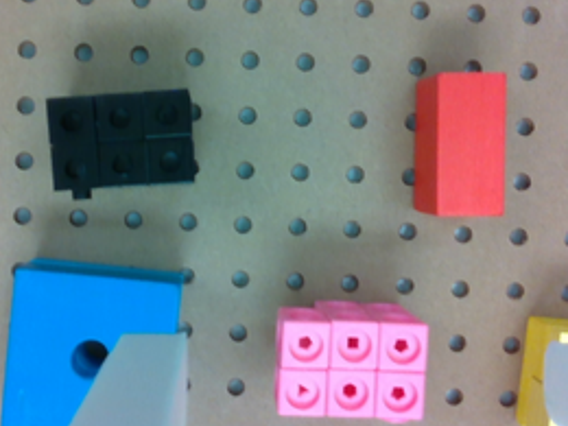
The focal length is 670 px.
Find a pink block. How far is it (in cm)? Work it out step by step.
Pixel: (350, 387)
Edges: (328, 394), (374, 394)
Size in the image = 374 - 328 = 46 px
Physical size ≈ 1.9 cm
Depth = focal length × physical size / size in the image = 670 × 1.9 / 46 = 27.7 cm
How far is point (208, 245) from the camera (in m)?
0.31
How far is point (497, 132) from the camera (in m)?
0.28
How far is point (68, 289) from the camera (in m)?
0.28
